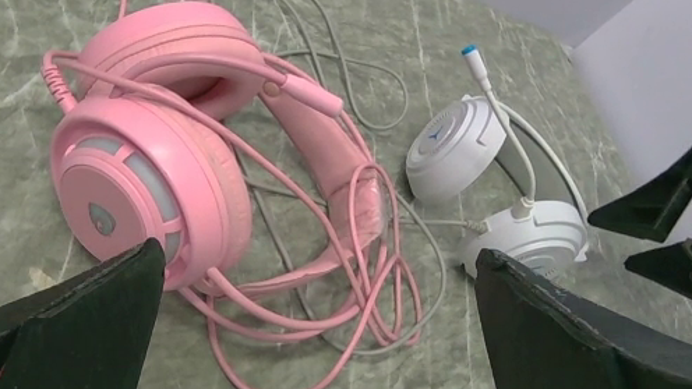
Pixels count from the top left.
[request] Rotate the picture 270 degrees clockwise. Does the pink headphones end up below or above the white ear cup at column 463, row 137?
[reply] below
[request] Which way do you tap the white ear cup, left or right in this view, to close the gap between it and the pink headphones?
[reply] left
